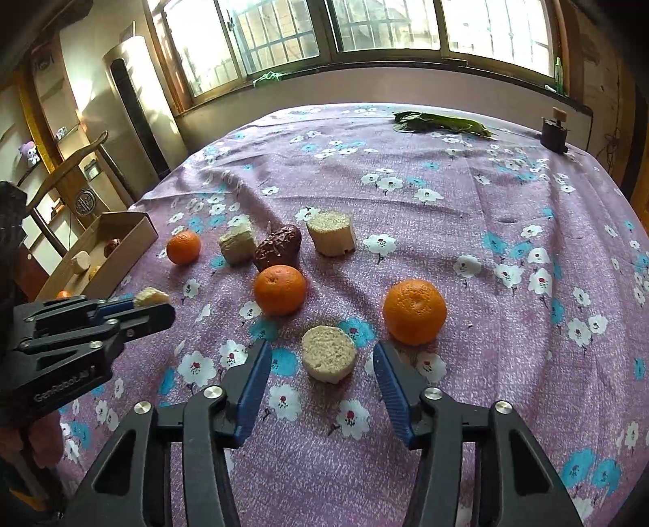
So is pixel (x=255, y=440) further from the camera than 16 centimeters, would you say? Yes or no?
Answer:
no
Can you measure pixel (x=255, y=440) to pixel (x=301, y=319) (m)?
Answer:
around 0.081 meters
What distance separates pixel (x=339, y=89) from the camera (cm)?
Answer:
around 101.7 centimeters
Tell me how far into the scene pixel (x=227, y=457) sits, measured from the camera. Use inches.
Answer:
around 4.3 inches
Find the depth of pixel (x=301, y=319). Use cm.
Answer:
around 15.9 centimeters
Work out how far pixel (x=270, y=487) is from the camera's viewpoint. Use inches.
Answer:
around 3.7 inches
